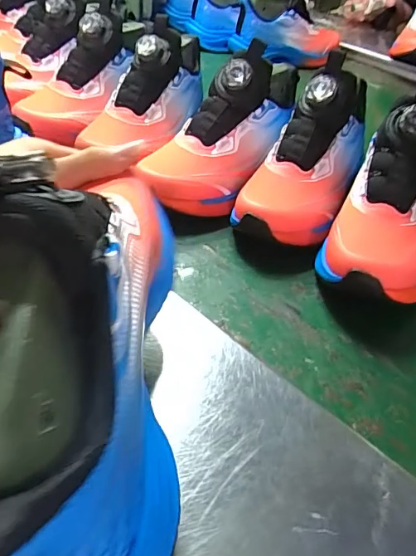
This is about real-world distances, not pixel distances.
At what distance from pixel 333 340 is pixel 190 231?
0.575 ft

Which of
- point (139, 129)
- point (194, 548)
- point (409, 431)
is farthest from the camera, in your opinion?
point (139, 129)

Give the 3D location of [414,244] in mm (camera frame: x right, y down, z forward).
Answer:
(166, -27, 378)

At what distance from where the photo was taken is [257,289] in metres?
0.400

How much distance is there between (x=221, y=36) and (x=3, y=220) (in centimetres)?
86.7

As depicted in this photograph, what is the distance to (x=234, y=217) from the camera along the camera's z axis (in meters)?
0.434

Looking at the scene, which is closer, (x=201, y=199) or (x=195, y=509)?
(x=195, y=509)

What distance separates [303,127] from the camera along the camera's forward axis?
1.470 ft

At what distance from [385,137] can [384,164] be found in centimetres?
2.6

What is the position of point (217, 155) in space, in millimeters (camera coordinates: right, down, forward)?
(10, -123, 469)

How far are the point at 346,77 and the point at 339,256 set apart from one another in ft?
0.669

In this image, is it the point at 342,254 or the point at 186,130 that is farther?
the point at 186,130

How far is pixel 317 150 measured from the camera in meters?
0.446

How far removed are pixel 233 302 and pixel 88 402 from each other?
24.1cm

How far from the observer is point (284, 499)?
234mm

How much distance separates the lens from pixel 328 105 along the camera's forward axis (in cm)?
44.5

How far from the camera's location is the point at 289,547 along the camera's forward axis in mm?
217

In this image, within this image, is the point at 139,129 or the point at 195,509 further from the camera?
the point at 139,129

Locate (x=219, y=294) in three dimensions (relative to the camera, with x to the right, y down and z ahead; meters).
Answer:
(0.009, 0.013, 0.392)

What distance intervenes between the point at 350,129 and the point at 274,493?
37.2 centimetres

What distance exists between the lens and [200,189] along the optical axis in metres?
0.450

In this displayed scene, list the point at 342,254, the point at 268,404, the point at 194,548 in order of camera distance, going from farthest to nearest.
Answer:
1. the point at 342,254
2. the point at 268,404
3. the point at 194,548

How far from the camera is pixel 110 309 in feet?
0.557
